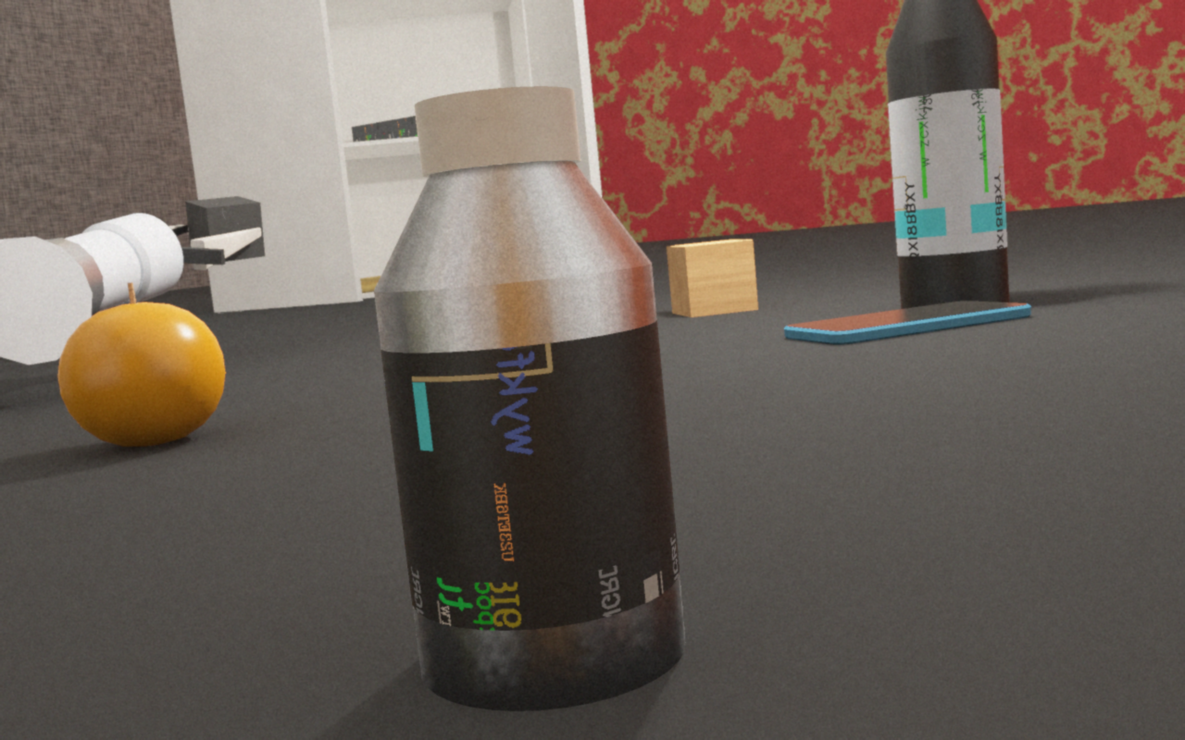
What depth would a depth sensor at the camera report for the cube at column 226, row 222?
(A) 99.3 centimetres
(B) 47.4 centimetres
(A)
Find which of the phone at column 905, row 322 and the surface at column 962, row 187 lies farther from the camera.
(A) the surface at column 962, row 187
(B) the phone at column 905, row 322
(A)
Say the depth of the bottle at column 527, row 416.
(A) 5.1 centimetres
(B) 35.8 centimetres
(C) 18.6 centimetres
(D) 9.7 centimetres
(C)
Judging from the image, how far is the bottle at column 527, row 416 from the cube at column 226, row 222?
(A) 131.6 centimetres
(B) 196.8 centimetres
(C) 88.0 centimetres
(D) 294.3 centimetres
(C)
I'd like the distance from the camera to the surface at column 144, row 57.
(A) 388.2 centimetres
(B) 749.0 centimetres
(A)
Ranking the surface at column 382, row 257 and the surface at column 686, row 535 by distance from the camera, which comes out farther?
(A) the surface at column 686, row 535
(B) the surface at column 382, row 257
(B)
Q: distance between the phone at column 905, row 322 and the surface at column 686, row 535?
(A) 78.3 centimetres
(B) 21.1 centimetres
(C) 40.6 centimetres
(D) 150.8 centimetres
(C)
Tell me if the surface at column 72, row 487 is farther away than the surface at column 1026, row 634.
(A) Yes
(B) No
(A)
